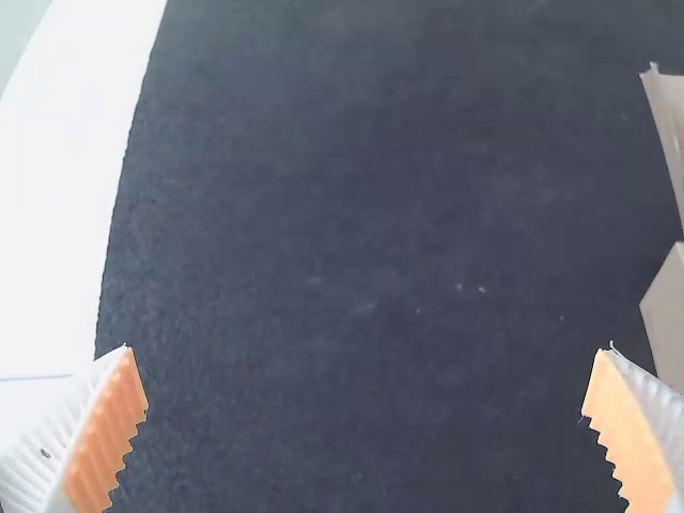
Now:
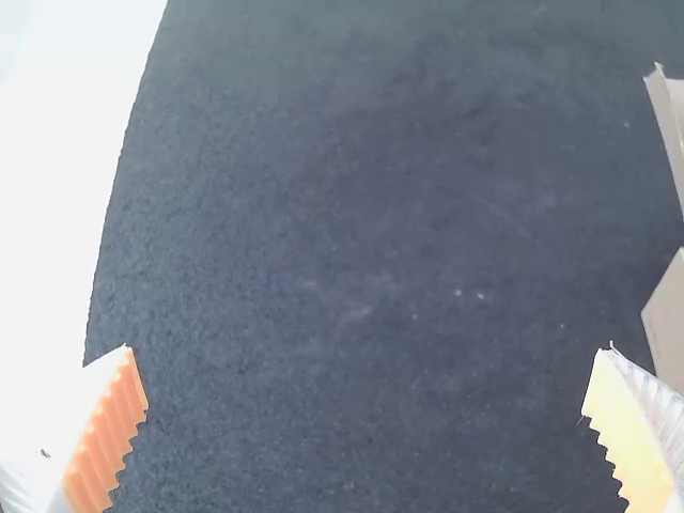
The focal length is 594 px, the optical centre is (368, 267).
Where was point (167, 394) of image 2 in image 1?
[178, 391]
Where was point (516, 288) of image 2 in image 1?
[516, 282]
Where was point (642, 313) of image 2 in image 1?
[641, 304]
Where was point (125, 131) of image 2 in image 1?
[129, 132]
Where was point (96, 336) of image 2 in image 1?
[107, 335]
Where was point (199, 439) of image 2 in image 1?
[210, 435]
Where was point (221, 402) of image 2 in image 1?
[232, 398]
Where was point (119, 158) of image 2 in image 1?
[123, 159]
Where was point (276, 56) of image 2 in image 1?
[276, 55]
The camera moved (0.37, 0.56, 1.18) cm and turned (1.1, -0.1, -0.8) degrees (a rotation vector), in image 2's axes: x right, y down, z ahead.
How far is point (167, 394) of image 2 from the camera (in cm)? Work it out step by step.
Same point in image 1: (178, 391)
Lens distortion: too large to triangulate
Estimated depth ≈ 38.5 cm
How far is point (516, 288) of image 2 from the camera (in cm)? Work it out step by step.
Same point in image 1: (516, 282)
Lens distortion: small
Corrected for the turn = (516, 282) rotated by (-1.1, 0.1, 0.8) degrees = (517, 296)
Disparity in y = 296 − 288 = 8 px, too small to triangulate
Estimated depth ≈ 41.6 cm
